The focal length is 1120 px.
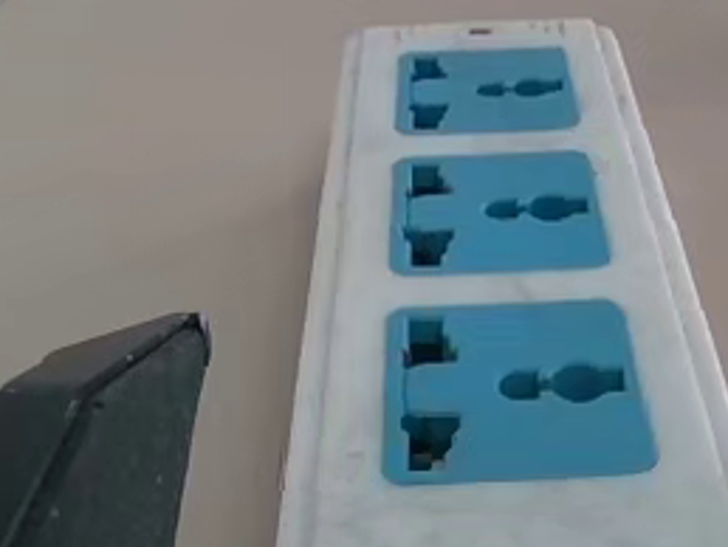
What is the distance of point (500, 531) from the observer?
120mm

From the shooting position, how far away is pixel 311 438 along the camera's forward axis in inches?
5.36

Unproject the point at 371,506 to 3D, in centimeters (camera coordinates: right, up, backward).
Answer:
(0.1, -2.6, -12.5)

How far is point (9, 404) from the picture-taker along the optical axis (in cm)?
7.7

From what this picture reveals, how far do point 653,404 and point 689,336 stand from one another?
0.01m

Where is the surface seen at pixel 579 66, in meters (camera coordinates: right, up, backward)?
(0.041, 0.039, -0.208)

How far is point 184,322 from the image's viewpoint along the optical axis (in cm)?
10.6

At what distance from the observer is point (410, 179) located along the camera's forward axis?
0.599ft

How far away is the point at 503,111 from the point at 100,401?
0.430 feet

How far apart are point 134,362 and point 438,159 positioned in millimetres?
105

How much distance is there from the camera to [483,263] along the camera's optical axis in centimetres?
16.0

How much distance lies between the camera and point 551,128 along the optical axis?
191 millimetres

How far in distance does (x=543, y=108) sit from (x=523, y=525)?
9.6 cm

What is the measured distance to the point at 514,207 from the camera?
0.569 feet

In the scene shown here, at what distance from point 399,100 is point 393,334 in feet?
0.22

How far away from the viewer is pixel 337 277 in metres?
0.16

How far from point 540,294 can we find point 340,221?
3.7 centimetres

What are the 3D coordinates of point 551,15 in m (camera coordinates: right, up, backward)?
(0.053, 0.072, -0.308)
